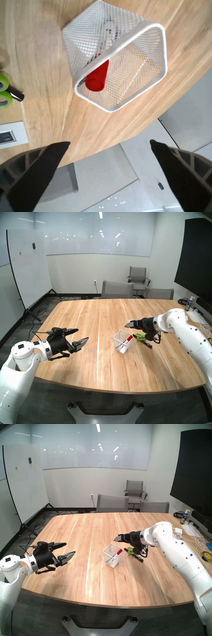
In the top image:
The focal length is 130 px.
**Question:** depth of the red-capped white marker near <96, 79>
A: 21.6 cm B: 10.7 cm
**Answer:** B: 10.7 cm

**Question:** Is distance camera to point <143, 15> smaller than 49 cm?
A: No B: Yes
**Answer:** B: Yes

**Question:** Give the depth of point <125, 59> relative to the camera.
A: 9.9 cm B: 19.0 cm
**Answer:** B: 19.0 cm

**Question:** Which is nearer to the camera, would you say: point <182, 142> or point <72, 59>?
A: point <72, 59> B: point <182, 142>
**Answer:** A: point <72, 59>

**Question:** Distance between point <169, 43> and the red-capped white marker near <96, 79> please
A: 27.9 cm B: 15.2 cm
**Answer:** A: 27.9 cm

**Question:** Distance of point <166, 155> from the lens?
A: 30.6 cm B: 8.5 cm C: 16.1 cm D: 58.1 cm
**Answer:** B: 8.5 cm

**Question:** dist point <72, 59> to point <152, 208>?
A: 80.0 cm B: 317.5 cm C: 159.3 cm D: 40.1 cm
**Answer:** B: 317.5 cm

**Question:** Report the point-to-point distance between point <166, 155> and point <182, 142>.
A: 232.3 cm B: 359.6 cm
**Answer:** A: 232.3 cm

